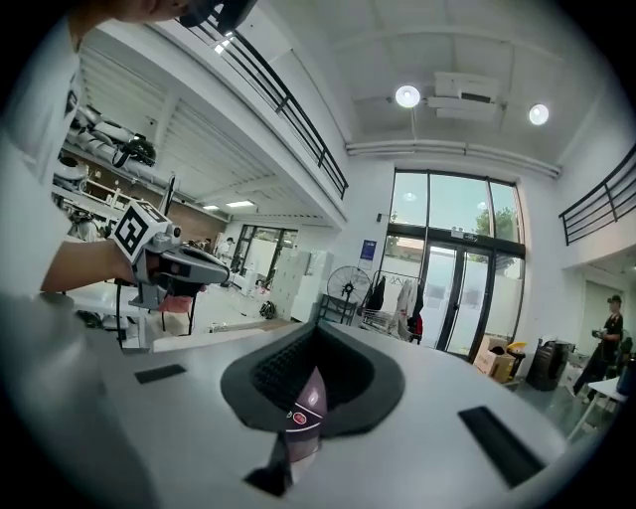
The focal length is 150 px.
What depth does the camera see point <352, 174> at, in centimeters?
~394.7 centimeters

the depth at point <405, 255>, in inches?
~121.2 inches

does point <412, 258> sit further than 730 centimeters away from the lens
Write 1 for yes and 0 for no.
0

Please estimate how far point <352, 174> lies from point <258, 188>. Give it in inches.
~103.8 inches

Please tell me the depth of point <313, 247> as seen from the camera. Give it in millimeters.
~3995 millimeters

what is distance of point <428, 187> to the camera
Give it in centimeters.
~312.0 centimeters

